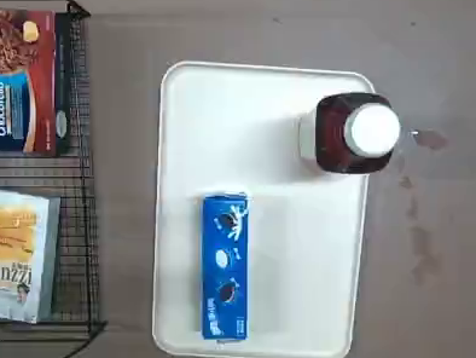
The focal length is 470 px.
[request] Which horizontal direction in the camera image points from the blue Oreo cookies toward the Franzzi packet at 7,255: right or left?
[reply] Left.
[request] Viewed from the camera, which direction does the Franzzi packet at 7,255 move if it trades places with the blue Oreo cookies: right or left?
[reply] Right.
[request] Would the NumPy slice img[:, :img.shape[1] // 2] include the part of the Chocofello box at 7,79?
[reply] Yes.
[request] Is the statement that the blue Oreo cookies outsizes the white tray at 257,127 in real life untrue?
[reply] Yes.
